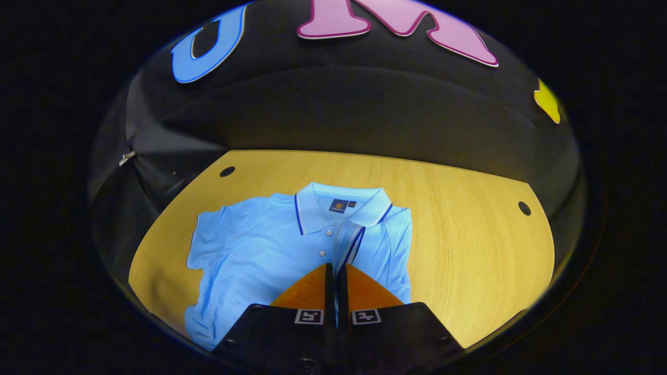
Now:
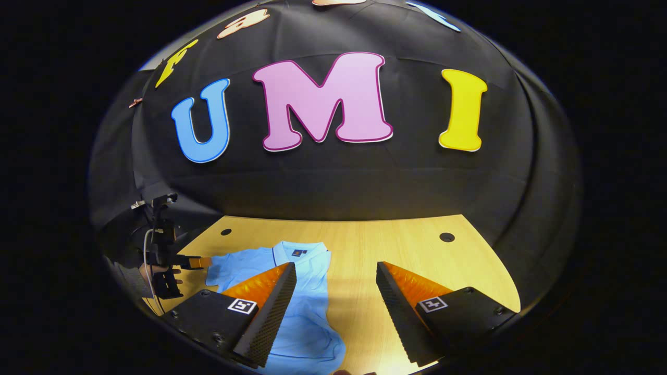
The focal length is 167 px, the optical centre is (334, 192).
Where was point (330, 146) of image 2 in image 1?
[416, 44]
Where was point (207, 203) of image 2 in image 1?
[206, 137]
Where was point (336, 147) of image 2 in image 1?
[426, 48]
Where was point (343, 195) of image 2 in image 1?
[419, 119]
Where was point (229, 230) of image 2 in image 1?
[232, 168]
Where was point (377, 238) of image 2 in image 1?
[457, 193]
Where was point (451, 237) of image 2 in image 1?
[527, 210]
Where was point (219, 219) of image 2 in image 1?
[222, 155]
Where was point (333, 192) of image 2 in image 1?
[407, 112]
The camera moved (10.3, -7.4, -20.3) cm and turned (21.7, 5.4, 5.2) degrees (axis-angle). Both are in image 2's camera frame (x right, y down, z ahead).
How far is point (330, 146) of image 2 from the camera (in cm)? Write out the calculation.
Match in image 1: (416, 44)
Lens distortion: too large to triangulate
Depth by eye ~ 44.1 cm
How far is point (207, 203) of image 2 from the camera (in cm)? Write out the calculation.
Match in image 1: (206, 137)
Lens distortion: too large to triangulate
Depth by eye ~ 63.7 cm
